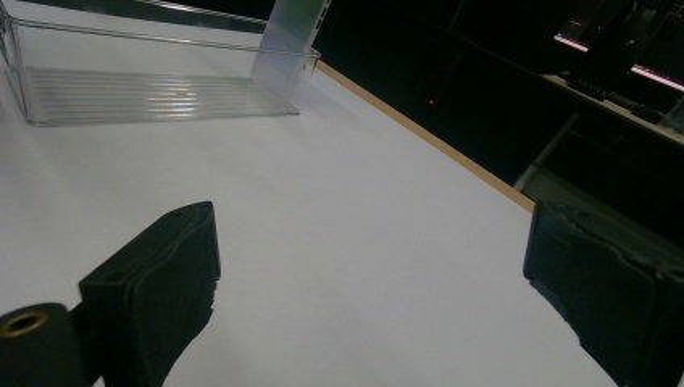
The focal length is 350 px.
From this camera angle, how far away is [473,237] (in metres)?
0.338

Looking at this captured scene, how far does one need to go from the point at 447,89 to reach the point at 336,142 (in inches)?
65.83

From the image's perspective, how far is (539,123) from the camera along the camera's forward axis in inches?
61.04

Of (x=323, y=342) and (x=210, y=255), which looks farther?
(x=323, y=342)

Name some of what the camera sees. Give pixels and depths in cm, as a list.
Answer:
- tray [152,89]: 34.6 cm

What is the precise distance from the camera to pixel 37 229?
0.188 m

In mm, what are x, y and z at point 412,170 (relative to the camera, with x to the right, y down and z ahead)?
(83, -28, 408)

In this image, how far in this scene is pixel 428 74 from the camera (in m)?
1.880

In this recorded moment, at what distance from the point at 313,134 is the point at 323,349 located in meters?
0.253

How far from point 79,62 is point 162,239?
375 millimetres

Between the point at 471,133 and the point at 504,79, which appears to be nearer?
the point at 504,79

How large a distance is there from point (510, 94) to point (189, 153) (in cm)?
169.6

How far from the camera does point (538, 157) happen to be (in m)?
1.544

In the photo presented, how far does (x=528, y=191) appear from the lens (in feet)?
5.325

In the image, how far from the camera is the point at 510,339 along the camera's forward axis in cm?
24.7

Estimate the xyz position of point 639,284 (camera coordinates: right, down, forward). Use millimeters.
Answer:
(56, 17, 65)

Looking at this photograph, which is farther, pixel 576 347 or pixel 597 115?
pixel 597 115

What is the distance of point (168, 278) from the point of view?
0.064m
